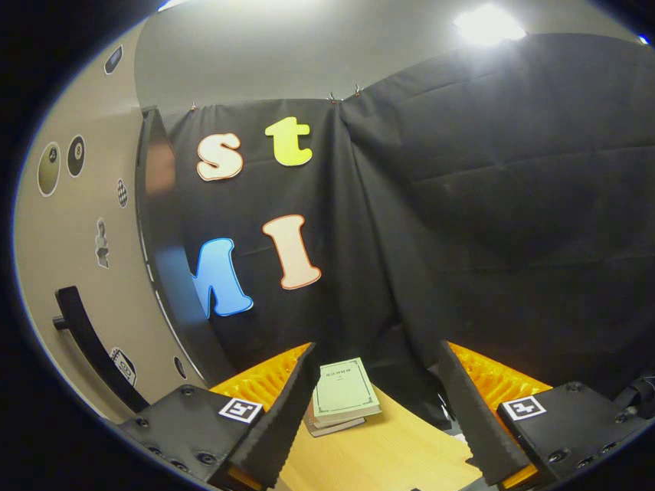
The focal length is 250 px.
The surface at (541,242) sits 48.4 cm from the camera.
Straight-line distance, the surface at (541,242) to the surface at (467,357): 63.5 cm.
Between the surface at (253,310) and the surface at (198,391), the object deeper in the scene is the surface at (253,310).
In this photo, of the surface at (299,367) and the surface at (266,86), the one closer to the camera is the surface at (299,367).
Between the surface at (253,310) and the surface at (266,86), the distance is 127.0 cm.
Between the surface at (467,357) and the surface at (320,296), the one closer to the camera is the surface at (467,357).
